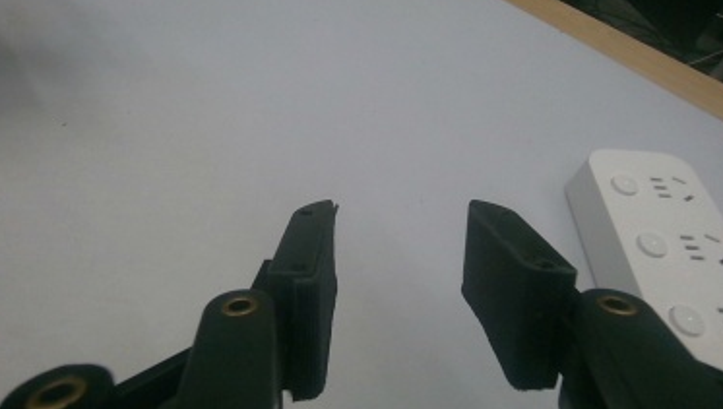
How far back from point (237, 177) is point (452, 12) along the optical axis in inches?
=> Something like 6.1 in.
How far back from point (714, 299) is point (351, 169) along the optical axis in inches?
=> Something like 3.0 in.
Along the viewing direction, how far away is point (107, 272) in inches?
=> Approximately 8.7 in.
Distance of point (140, 233) from camera < 20 in?
=> yes
